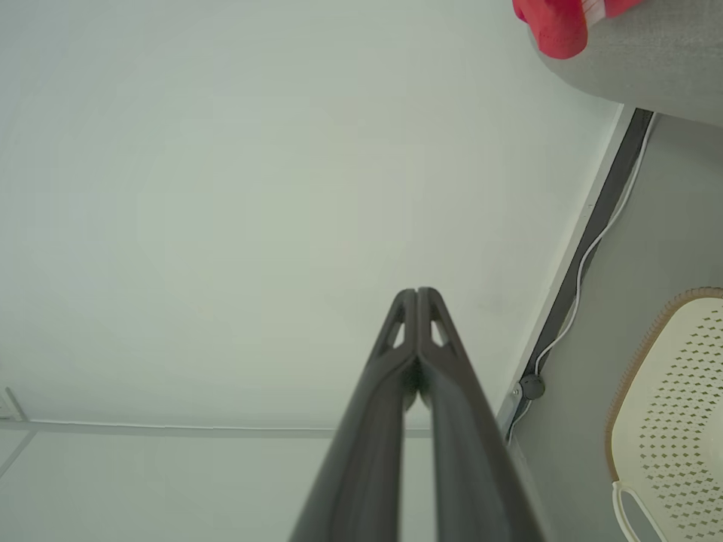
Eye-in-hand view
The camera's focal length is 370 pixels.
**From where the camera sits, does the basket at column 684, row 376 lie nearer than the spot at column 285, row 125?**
yep

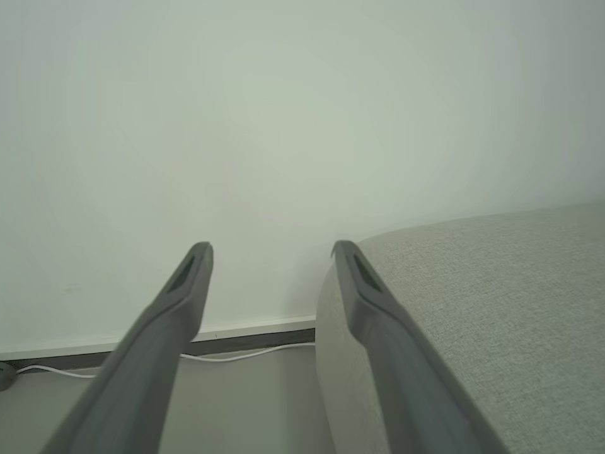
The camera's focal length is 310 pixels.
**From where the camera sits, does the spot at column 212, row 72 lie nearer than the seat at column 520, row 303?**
nope

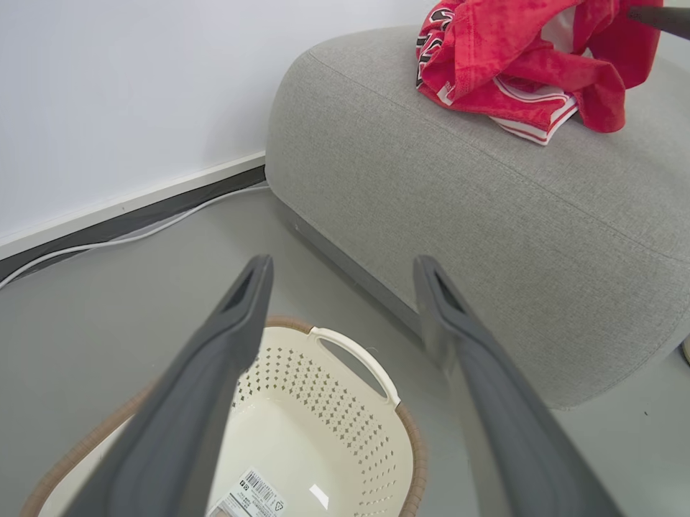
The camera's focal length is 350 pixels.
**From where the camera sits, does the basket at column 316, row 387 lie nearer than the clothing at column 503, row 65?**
nope

